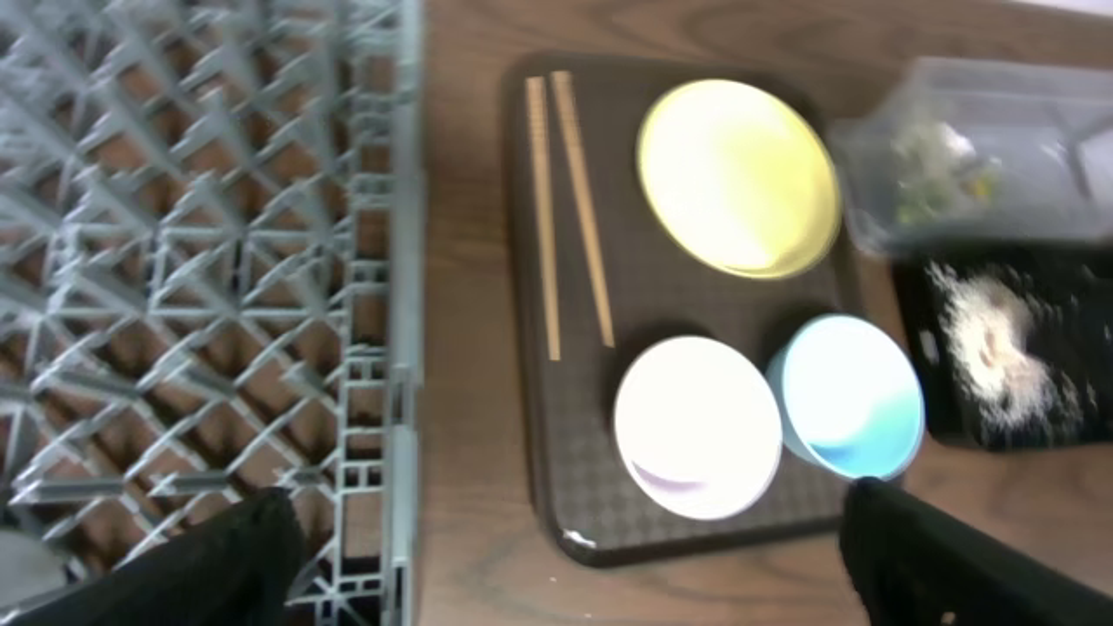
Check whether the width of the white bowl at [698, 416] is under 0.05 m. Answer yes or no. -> no
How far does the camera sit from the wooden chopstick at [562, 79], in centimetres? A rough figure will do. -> 48 cm
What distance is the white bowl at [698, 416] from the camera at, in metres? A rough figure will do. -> 0.43 m
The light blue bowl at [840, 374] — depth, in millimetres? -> 458 mm
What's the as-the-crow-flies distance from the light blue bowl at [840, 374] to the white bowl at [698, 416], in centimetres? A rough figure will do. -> 13 cm
